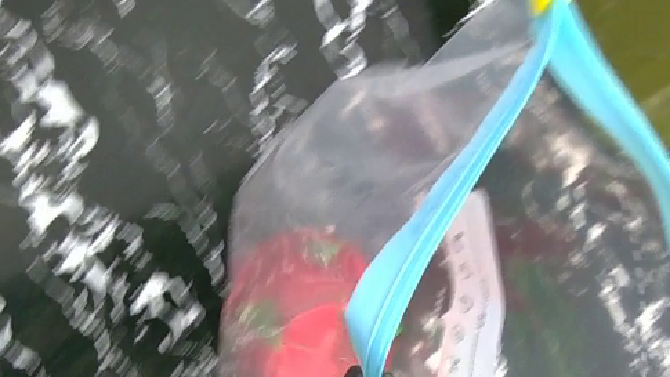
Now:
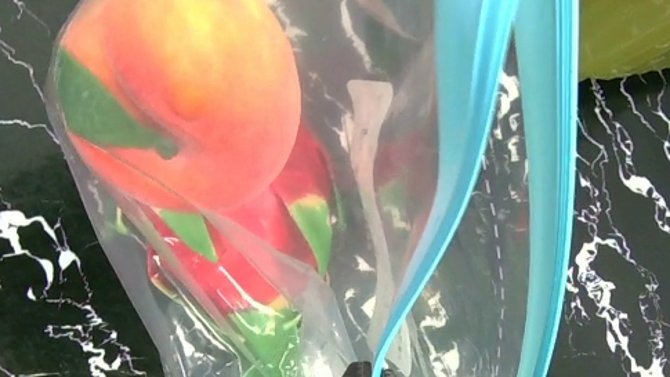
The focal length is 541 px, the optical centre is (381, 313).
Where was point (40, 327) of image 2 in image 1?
[166, 374]
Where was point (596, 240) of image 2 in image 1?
[660, 302]
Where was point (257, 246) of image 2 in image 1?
[335, 311]
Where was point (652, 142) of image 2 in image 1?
out of view
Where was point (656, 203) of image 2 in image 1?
out of view
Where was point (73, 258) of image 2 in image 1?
[192, 320]
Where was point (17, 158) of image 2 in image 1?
[155, 242]
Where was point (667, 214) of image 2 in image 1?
out of view
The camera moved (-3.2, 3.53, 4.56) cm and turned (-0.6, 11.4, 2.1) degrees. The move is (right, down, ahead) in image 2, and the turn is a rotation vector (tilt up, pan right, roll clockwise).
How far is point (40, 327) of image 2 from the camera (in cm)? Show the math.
Match in image 1: (166, 374)
Lens distortion: small
With the camera's turn undone = (166, 374) rotated by (0.6, -11.4, -2.1) degrees = (32, 385)
Shift in y = 385 - 327 = 58 px
Pixels from centre = 385 - 313 = 72 px
Depth = (focal length * move down - pixels from centre * move ahead) / shift = (541 * 3.53 - 72 * 4.56) / 58 = (1909.73 - 328.32) / 58 = 1581.41 / 58 = 27.3 cm
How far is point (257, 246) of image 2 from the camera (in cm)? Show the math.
Match in image 1: (335, 311)
Lens distortion: small
With the camera's turn undone = (335, 311) rotated by (0.6, -11.4, -2.1) degrees = (223, 309)
Shift in y = 309 - 246 = 63 px
Pixels from centre = 309 - 313 = -4 px
Depth = (focal length * move down - pixels from centre * move ahead) / shift = (541 * 3.53 - (-4) * 4.56) / 63 = (1909.73 - (-18.24)) / 63 = 1927.97 / 63 = 30.6 cm
